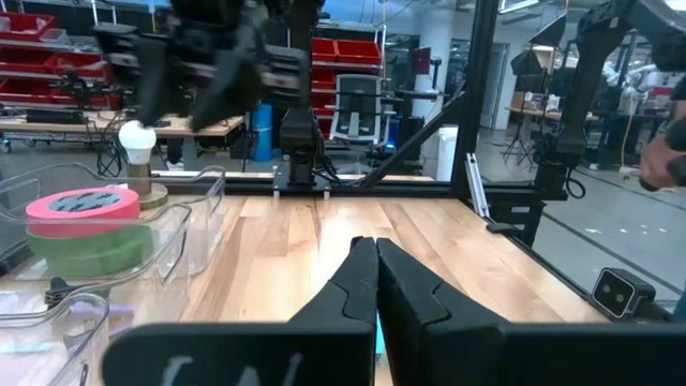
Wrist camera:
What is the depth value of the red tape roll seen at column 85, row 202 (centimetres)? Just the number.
46.8

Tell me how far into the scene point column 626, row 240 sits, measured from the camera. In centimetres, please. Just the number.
265.1

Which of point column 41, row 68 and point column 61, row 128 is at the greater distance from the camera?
point column 41, row 68

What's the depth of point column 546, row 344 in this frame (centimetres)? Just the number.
3.4

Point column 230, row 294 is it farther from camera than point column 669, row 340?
yep

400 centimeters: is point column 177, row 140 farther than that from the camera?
nope

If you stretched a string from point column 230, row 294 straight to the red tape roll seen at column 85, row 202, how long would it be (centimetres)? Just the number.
25.1

